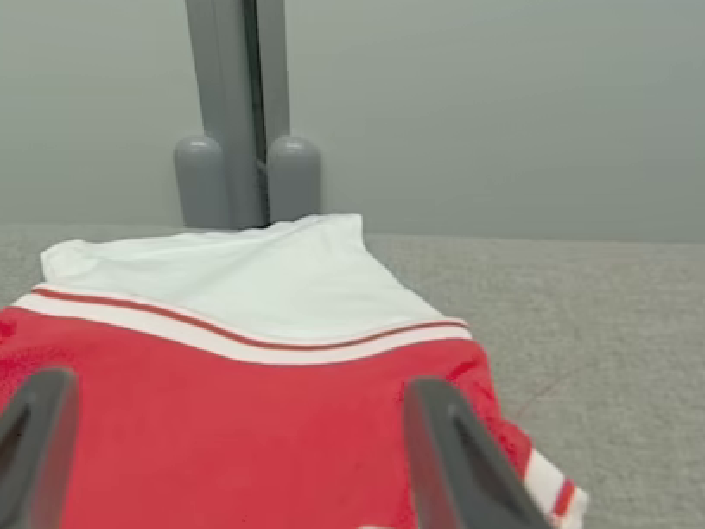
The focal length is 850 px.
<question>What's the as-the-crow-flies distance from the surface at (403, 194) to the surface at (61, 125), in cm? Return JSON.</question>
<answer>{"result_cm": 25.6}</answer>
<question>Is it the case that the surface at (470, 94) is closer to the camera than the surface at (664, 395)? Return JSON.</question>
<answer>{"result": false}</answer>
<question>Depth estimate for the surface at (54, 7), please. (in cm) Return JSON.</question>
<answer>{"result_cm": 55.6}</answer>
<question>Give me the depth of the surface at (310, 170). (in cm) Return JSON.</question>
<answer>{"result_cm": 62.3}</answer>
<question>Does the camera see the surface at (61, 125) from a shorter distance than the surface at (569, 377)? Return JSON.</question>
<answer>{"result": false}</answer>
